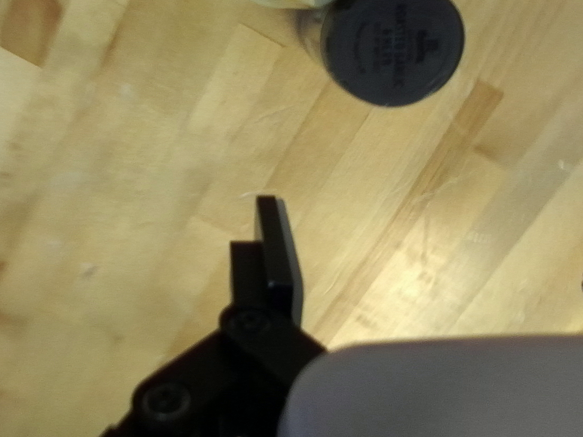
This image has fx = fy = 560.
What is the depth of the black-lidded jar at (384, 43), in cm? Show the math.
Real size: about 4.3 cm
Opposite edges: (330, 74), (454, 5)
Size in pixels = sqrt((454 - 330)^2 + (74 - 5)^2) = 142 px
Distance = focal length * real size / size in pixels = 560 * 4.3 / 142 = 17.0 cm
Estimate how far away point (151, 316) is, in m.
0.344
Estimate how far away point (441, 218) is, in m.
0.314
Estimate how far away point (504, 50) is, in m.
0.286
